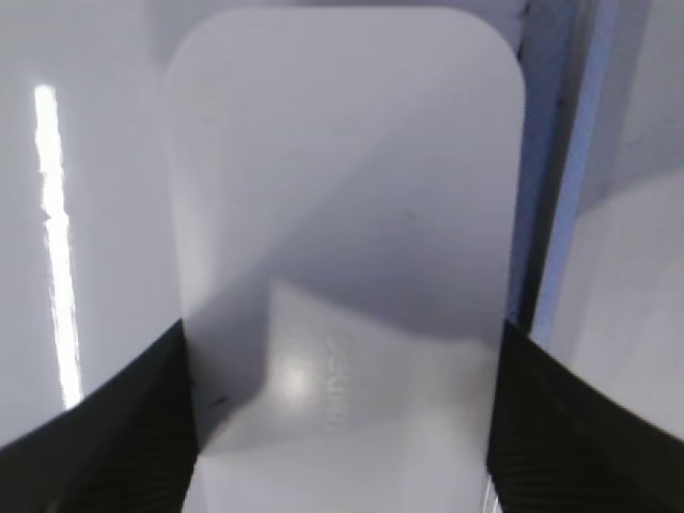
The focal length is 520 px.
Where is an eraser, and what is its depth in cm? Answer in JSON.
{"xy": [342, 215], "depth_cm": 9.7}
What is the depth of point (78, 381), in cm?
15.5
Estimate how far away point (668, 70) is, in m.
0.12
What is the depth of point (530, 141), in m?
0.12
